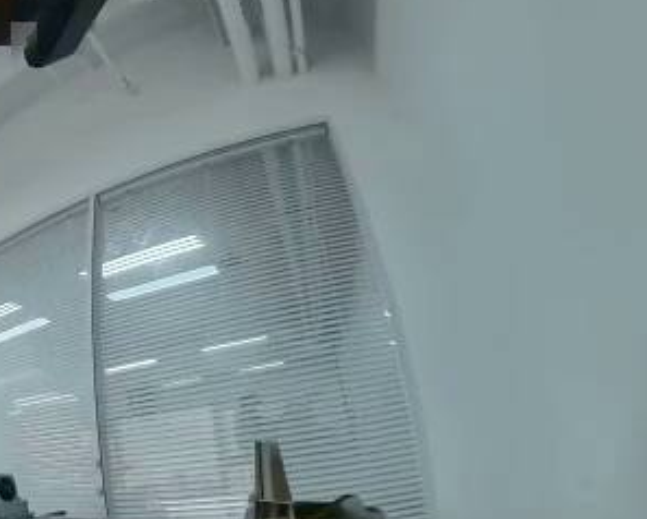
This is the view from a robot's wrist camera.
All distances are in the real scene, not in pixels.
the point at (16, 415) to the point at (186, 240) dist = 104.7 cm.
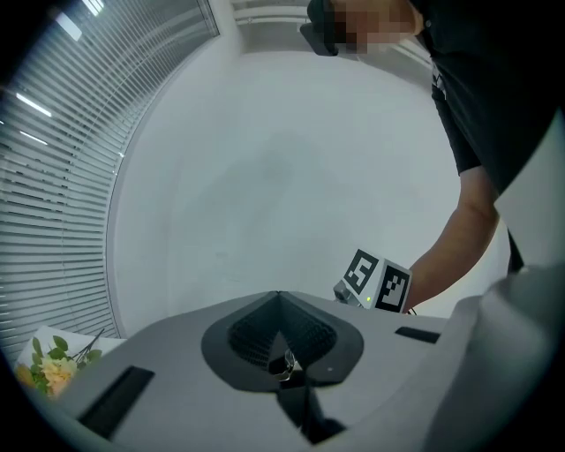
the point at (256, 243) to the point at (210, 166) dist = 42.9 cm.
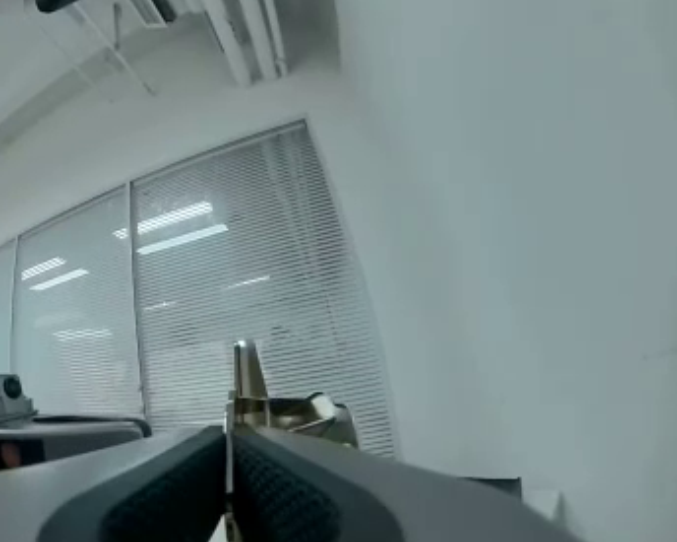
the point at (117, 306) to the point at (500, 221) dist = 159.2 cm.
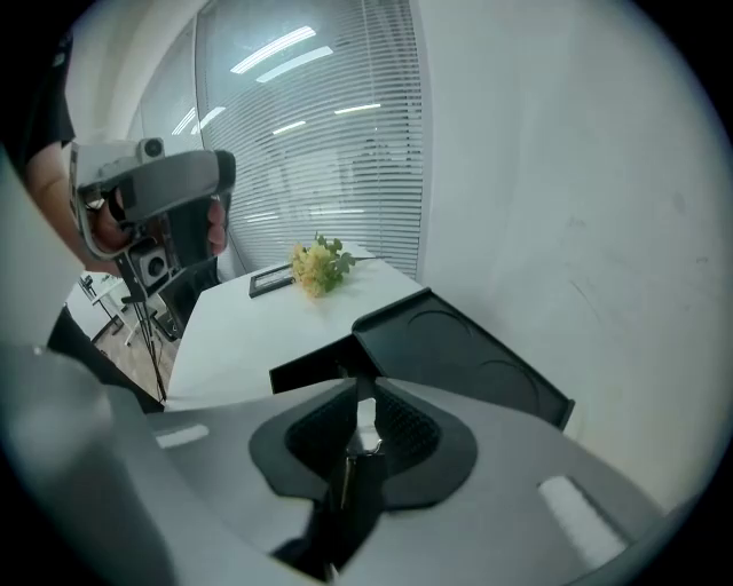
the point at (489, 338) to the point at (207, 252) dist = 32.4 cm.
